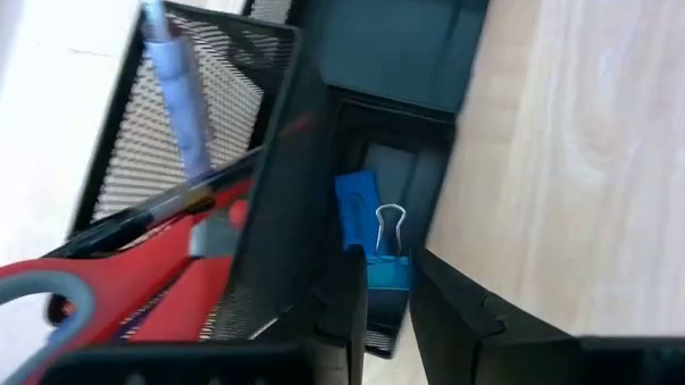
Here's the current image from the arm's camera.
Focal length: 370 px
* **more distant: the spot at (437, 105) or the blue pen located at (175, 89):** the spot at (437, 105)
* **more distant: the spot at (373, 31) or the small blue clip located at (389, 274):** the spot at (373, 31)
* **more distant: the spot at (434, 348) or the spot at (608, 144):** the spot at (608, 144)
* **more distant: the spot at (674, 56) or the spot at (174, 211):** the spot at (674, 56)
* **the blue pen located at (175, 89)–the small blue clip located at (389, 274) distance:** 90 mm
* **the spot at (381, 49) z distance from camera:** 200 mm
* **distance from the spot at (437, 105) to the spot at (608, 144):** 84 mm
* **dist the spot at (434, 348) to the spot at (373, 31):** 174 mm
